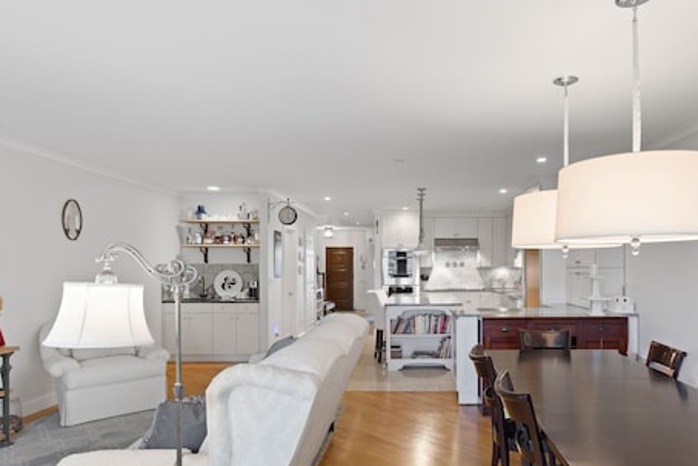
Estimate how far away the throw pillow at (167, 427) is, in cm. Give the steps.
Edges: (142, 437), (205, 437)
True size ≈ 28.3 cm
Size in pixels = 205 - 142 = 63 px
Focal length ≈ 490 px
Depth = focal length · true size / size in pixels = 490 · 28.3 / 63 = 220.1 cm
